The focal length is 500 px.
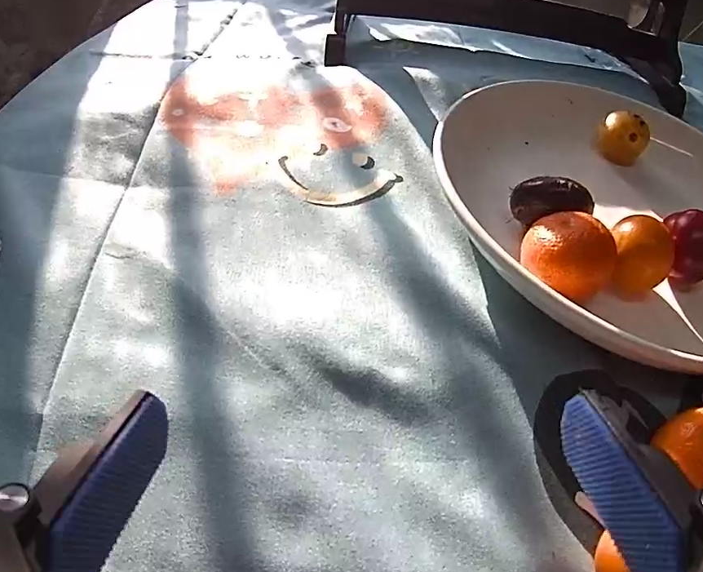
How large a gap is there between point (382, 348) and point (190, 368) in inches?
3.10

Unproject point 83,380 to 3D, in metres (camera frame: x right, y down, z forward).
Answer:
(-0.110, 0.040, 0.183)

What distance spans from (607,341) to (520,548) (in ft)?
0.287

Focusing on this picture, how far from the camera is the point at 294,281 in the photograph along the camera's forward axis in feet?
0.748

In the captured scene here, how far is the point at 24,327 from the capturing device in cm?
19.5

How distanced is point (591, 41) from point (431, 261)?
1.196ft

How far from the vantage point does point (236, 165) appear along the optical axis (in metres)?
0.280

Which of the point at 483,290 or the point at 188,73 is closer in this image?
the point at 483,290

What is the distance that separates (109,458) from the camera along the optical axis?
85 mm

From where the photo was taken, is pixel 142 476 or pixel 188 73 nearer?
pixel 142 476

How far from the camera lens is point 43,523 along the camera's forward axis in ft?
0.211

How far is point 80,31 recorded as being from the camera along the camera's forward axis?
101.3 centimetres

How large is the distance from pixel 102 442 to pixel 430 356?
0.144 metres

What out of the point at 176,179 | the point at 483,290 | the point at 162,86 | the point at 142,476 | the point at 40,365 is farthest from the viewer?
the point at 162,86

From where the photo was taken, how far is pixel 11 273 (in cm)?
21.2

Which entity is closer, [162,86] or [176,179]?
[176,179]

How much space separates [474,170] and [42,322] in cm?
24.4

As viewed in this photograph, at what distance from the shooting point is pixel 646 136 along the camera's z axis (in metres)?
0.294

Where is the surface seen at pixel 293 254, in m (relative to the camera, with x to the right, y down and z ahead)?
(-0.028, -0.015, 0.240)

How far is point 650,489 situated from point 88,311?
0.714ft

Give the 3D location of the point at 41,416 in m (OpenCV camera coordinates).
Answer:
(-0.126, 0.055, 0.171)

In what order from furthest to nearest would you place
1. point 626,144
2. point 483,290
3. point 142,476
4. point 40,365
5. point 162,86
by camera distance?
point 162,86 → point 626,144 → point 483,290 → point 40,365 → point 142,476

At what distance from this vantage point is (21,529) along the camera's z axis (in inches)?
2.38
